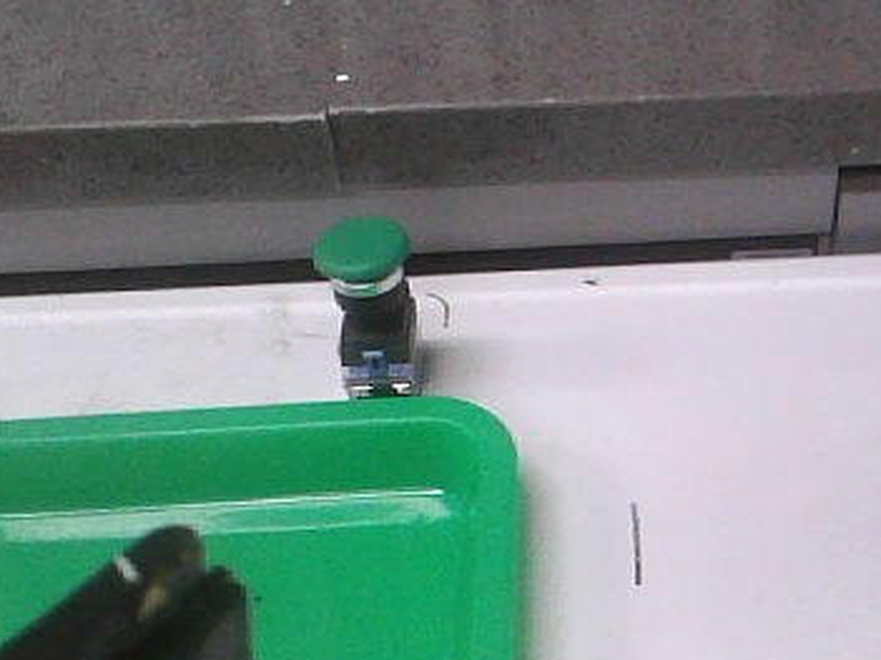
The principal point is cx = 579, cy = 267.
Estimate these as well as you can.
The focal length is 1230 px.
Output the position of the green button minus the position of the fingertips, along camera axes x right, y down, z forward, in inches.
(-3.4, -1.6, 14.6)
